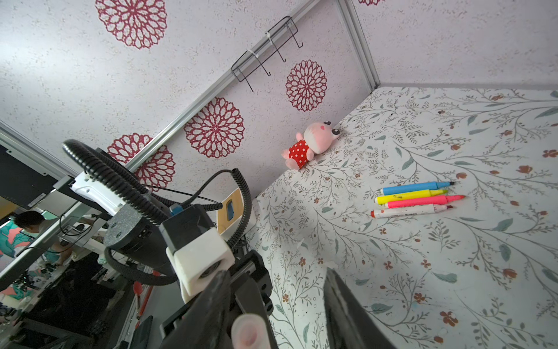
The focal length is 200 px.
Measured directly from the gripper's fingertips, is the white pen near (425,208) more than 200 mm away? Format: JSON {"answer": true}
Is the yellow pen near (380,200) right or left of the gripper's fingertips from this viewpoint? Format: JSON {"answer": "right"}
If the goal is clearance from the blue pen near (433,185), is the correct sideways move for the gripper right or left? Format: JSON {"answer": "left"}
